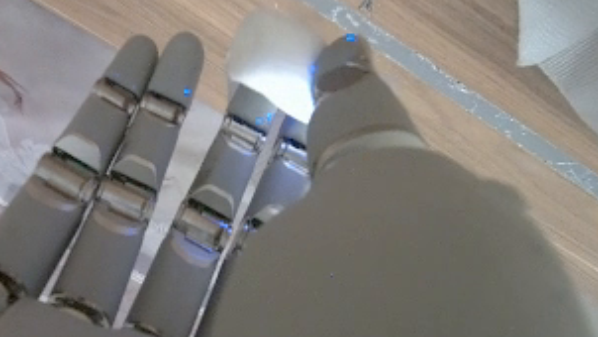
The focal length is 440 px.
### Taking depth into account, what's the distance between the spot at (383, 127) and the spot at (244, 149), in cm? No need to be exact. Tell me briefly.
Going straight from the spot at (383, 127) to the spot at (244, 149) covers 5 centimeters.

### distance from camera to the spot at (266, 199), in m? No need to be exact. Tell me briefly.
Measured from the camera, the spot at (266, 199) is 0.13 meters away.

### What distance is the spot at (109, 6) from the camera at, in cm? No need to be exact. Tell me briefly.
The spot at (109, 6) has a depth from the camera of 37 centimeters.

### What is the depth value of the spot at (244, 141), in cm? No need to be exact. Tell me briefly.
The range from the camera to the spot at (244, 141) is 14 centimeters.

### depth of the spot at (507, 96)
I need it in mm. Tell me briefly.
The spot at (507, 96) is at a depth of 301 millimeters.

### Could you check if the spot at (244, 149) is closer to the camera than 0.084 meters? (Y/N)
N

